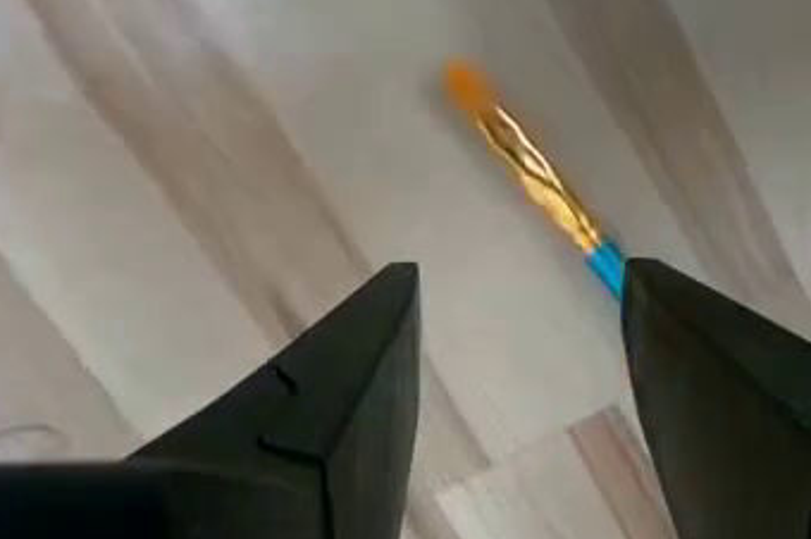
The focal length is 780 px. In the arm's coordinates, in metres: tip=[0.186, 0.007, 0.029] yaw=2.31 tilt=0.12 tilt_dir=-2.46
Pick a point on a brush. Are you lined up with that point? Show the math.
Brush: at (533, 177)
Going straight down, the gripper lands at: (518, 218)
Offset right in the picture: about 0.002 m
Offset up in the picture: about 0.008 m
Picture right, in the arm's axes = (cos(yaw), sin(yaw)) = (cos(2.31), sin(2.31)) = (-0.674, 0.739)
Picture up, in the arm's axes = (-sin(yaw), cos(yaw)) = (-0.739, -0.674)
Move = offset right * picture right + offset up * picture up = 0.002 * (-0.674, 0.739) + 0.008 * (-0.739, -0.674) = (-0.007, -0.004) m
New position = tip + move = (0.186, 0.007) + (-0.007, -0.004) = (0.179, 0.003) m
Distance to move = sqrt((-0.007)^2 + (-0.004)^2) = 0.008 m
Lined up (within 0.02 m)? 0.008 < 0.02, so yes
